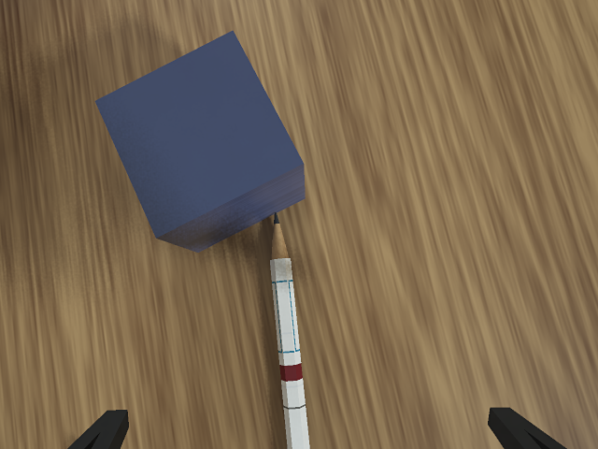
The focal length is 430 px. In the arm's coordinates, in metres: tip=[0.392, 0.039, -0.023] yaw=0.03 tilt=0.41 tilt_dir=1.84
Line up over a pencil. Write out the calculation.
Pencil: at (288, 343)
Going straight down, the gripper lands at: (309, 376)
Gap right in the picture ≈ -0.007 m
Gap up in the picture ≈ 0.011 m
Picture right, in the arm's axes = (cos(yaw), sin(yaw)) = (cos(0.03), sin(0.03)) = (1.000, 0.030)
Picture up, in the arm's axes = (-sin(yaw), cos(yaw)) = (-0.030, 1.000)
Move = gap right * picture right + gap up * picture up = -0.007 * (1.000, 0.030) + 0.011 * (-0.030, 1.000) = (-0.007, 0.011) m
New position = tip + move = (0.392, 0.039) + (-0.007, 0.011) = (0.385, 0.050) m
Length of the move = sqrt((-0.007)^2 + 0.011^2) = 0.013 m
Already lined up (within 0.02 m)? 0.013 < 0.02, so yes
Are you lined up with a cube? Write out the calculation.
Cube: at (204, 146)
Going straight down, the gripper lands at: (309, 376)
Gap right in the picture ≈ -0.026 m
Gap up in the picture ≈ 0.065 m
Picture right, in the arm's axes = (cos(yaw), sin(yaw)) = (cos(0.03), sin(0.03)) = (1.000, 0.030)
Picture up, in the arm's axes = (-sin(yaw), cos(yaw)) = (-0.030, 1.000)
Move = gap right * picture right + gap up * picture up = -0.026 * (1.000, 0.030) + 0.065 * (-0.030, 1.000) = (-0.028, 0.064) m
New position = tip + move = (0.392, 0.039) + (-0.028, 0.064) = (0.364, 0.103) m
Length of the move = sqrt((-0.028)^2 + 0.064^2) = 0.070 m
Lined up (within 0.02 m)? 0.070 >= 0.02, so no
